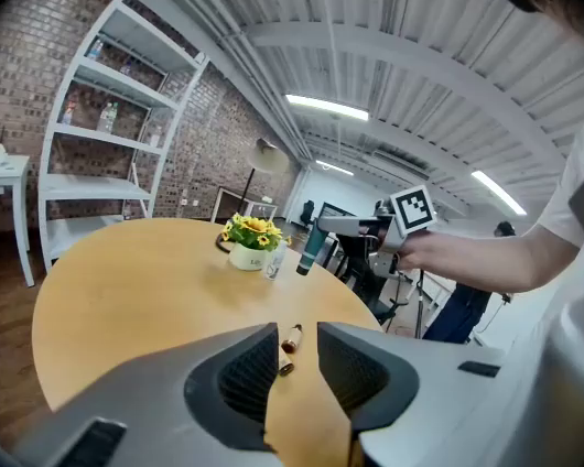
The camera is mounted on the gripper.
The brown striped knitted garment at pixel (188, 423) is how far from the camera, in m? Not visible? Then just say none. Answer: none
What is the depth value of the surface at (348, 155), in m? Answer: 4.38
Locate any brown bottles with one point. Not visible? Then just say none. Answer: (290, 343)
